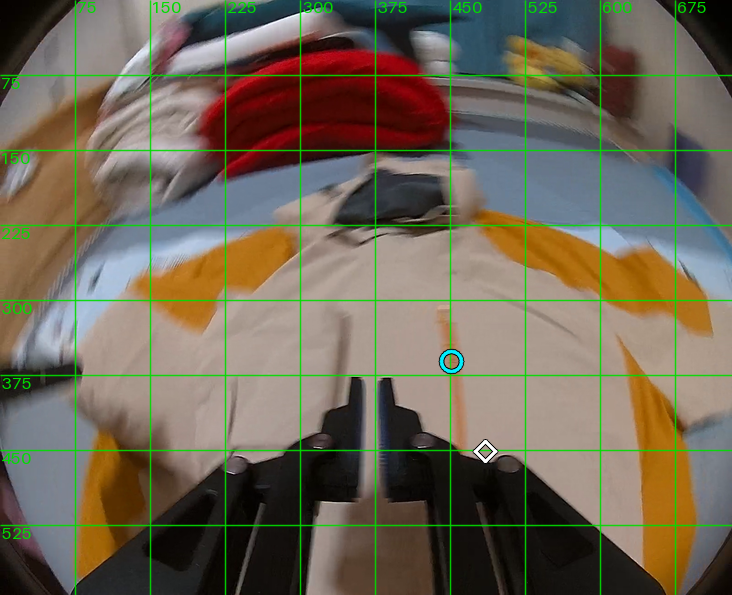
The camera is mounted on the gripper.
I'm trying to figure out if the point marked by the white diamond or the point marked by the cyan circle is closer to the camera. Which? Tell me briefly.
The point marked by the white diamond is nearer the lens.

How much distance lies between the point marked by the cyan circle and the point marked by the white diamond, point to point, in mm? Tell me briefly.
74 mm

